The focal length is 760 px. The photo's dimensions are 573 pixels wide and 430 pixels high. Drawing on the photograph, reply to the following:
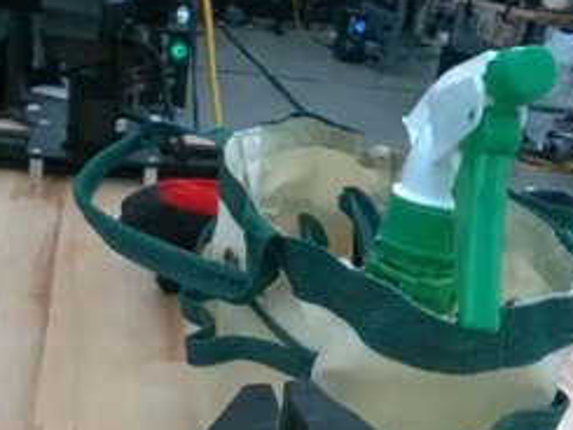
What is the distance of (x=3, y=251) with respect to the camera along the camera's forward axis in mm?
537

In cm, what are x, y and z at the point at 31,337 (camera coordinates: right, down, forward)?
(-15.1, 7.2, 43.2)

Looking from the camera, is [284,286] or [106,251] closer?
[284,286]

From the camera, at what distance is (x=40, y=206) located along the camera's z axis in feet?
2.062

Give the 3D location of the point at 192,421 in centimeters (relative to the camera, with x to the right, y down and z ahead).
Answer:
(-4.9, 10.7, 38.3)

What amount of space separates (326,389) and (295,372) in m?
0.015

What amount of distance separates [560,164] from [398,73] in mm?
2068

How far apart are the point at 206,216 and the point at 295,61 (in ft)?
19.101

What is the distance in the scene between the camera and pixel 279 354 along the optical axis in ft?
0.847

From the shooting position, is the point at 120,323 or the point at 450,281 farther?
the point at 120,323

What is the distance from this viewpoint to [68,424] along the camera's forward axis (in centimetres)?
36.2

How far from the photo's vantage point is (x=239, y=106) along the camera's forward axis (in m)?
4.903

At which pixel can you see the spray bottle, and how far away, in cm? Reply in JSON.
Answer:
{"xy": [468, 188], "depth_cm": 22.1}

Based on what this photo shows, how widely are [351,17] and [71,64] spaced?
5.739m

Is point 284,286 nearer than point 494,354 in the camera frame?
No

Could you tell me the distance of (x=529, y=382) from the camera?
9.37 inches

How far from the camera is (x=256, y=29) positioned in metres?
6.372

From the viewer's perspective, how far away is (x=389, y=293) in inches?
8.60
